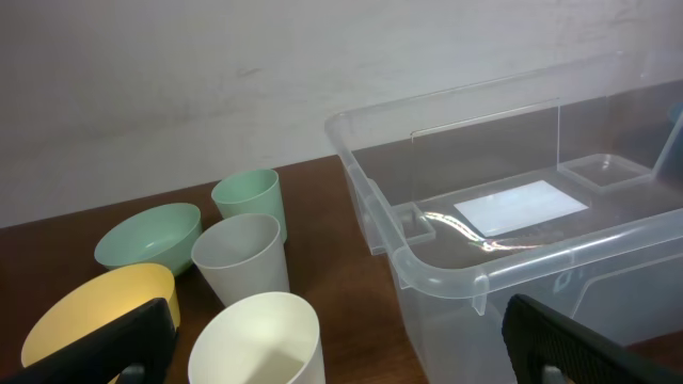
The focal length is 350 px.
Prompt: With fingertips that can travel 20 centimetres in a straight line, would the gripper fail to reach the yellow bowl at pixel (136, 283)? Answer yes or no.
Response: Yes

Prompt: Would the gripper fingertips be able to reach the white cup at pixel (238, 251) by moving at most 60 centimetres in a straight line? Answer yes or no.
Response: Yes

